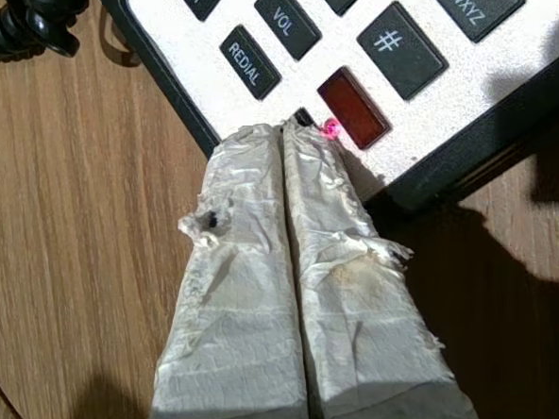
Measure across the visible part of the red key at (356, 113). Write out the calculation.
Real size ≈ 1.6 cm
Edge pixels: (329, 77), (376, 140)
Size in pixels = √((376 − 329)² + (140 − 77)²) = 79 px
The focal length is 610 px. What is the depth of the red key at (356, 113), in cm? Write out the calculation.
Depth = focal length × real size / size in pixels = 610 × 1.6 / 79 = 12.4 cm
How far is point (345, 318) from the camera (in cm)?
8.3
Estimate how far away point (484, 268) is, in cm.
14.4
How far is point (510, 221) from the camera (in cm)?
14.0
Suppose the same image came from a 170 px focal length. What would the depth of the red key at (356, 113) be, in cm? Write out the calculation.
Depth = focal length × real size / size in pixels = 170 × 1.6 / 79 = 3.4 cm
